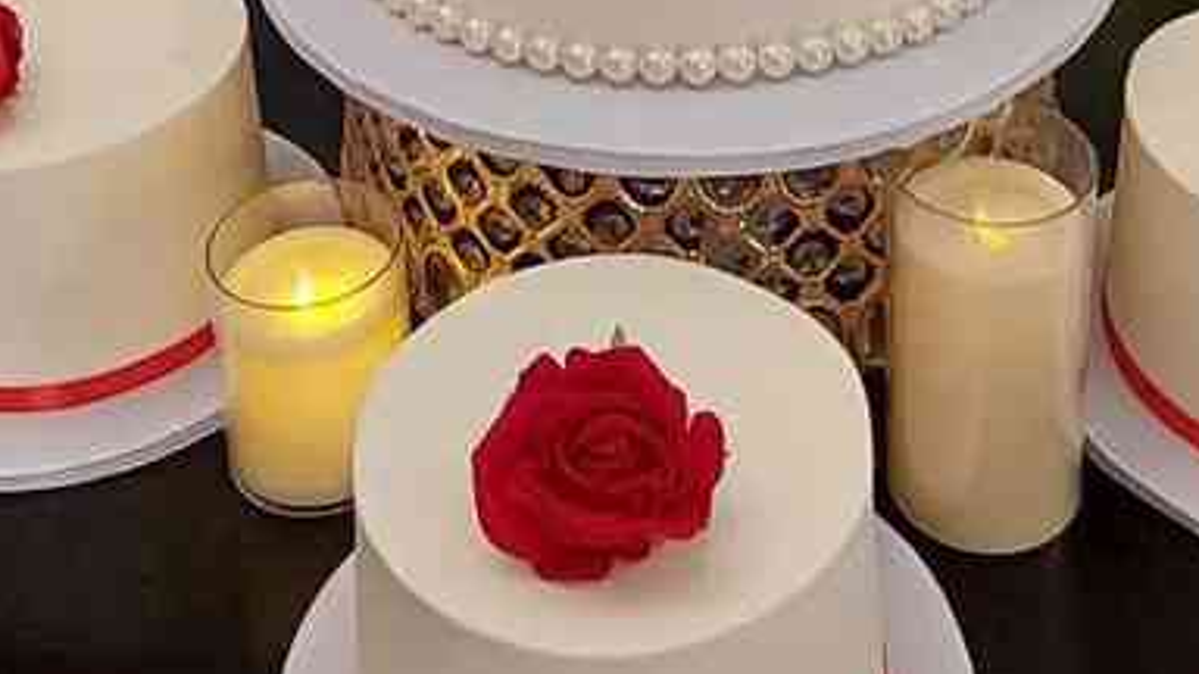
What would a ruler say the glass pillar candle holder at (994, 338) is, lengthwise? I'd put the glass pillar candle holder at (994, 338) at 0.18 m.
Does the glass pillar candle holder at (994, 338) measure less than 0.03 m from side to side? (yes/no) No
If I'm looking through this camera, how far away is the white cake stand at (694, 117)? 1.55 m, roughly.
